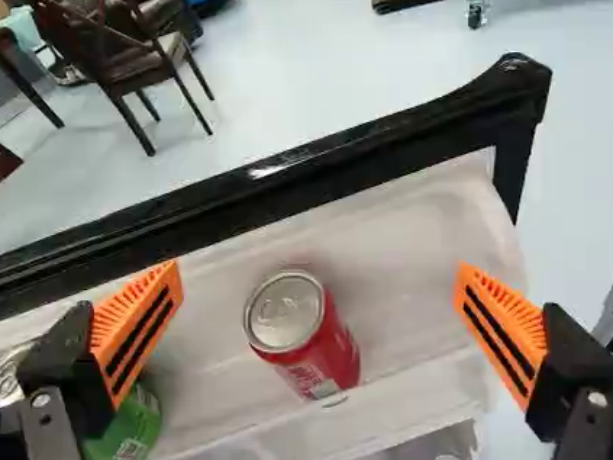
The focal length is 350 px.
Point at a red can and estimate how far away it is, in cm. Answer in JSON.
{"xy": [294, 327], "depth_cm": 20.1}
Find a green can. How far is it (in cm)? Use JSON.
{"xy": [126, 443], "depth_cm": 24.0}
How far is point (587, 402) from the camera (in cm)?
10.1
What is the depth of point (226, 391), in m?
0.27
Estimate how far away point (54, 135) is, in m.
2.53
